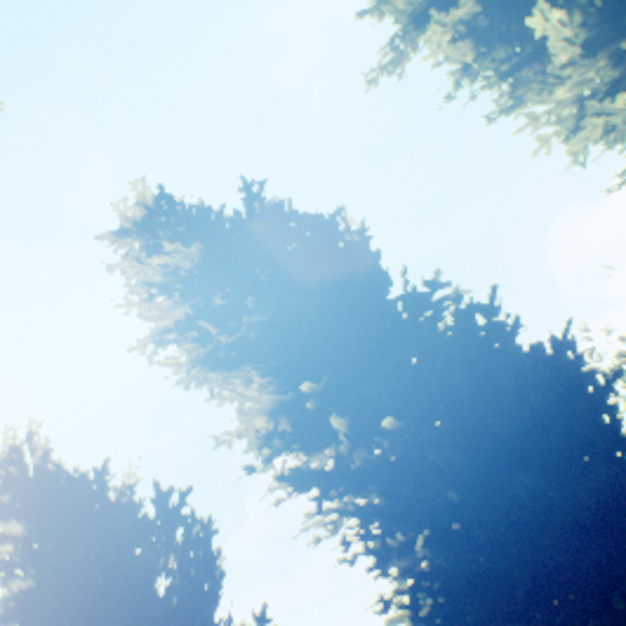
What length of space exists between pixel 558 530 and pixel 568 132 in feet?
19.9

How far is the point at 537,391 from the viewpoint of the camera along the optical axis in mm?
8109

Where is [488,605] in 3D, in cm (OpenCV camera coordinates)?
(161, 282, 776)

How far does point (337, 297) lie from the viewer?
33.0 feet

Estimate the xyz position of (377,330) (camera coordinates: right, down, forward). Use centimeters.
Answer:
(69, 19, 909)

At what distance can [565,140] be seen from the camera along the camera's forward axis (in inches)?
454

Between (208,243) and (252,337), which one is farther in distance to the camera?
(208,243)

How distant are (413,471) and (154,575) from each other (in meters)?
3.94

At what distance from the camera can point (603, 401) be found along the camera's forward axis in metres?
8.44

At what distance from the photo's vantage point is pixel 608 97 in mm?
11349

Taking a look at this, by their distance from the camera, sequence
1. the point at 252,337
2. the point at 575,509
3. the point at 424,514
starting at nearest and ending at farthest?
the point at 575,509, the point at 424,514, the point at 252,337

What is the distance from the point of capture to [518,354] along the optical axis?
29.6 ft

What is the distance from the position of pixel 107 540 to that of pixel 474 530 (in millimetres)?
5855

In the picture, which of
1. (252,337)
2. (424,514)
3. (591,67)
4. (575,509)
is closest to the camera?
(575,509)

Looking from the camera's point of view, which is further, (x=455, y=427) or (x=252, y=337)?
(x=252, y=337)

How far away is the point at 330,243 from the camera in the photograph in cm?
965

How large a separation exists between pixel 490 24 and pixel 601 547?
8.02 meters

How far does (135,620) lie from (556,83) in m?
9.81

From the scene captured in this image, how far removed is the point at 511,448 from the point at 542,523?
0.95 m

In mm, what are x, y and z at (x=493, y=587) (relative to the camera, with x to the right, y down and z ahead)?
(1667, 2648, 7794)

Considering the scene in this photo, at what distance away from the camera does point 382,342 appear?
1008cm

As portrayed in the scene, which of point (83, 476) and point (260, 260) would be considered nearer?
point (260, 260)

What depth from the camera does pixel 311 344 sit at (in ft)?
30.6
